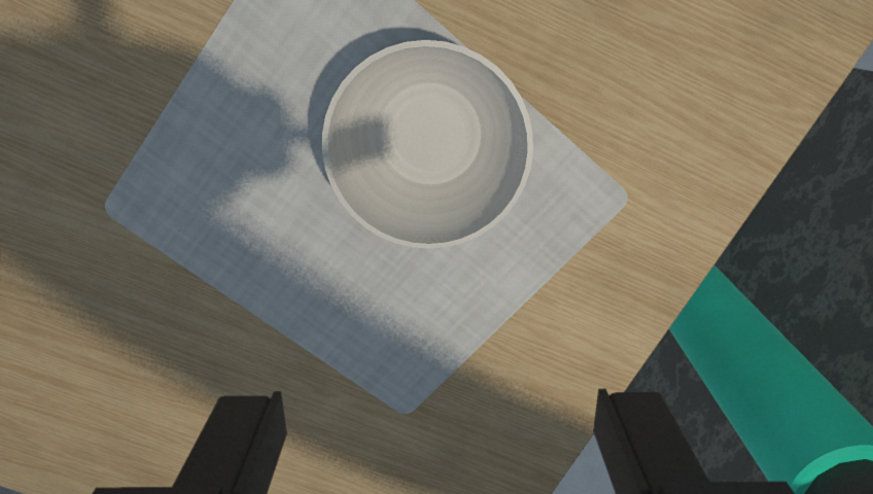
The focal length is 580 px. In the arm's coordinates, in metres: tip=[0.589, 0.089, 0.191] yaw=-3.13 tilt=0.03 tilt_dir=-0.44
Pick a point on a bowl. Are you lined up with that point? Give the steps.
Bowl: at (427, 144)
Spot straight below the gripper: (447, 154)
Offset right in the picture ≈ -0.012 m
Offset up in the picture ≈ 0.006 m
Picture right, in the arm's axes = (cos(yaw), sin(yaw)) = (cos(-3.13), sin(-3.13)) = (-1.000, -0.012)
Picture up, in the arm's axes = (-sin(yaw), cos(yaw)) = (0.012, -1.000)
Move = offset right × picture right + offset up × picture up = -0.012 × (-1.000, -0.012) + 0.006 × (0.012, -1.000) = (0.012, -0.006) m
New position = tip + move = (0.589, 0.089) + (0.012, -0.006) = (0.601, 0.083) m
Length of the move = √(0.012² + (-0.006)²) = 0.013 m
Lined up (within 0.02 m)? 0.013 < 0.02, so yes
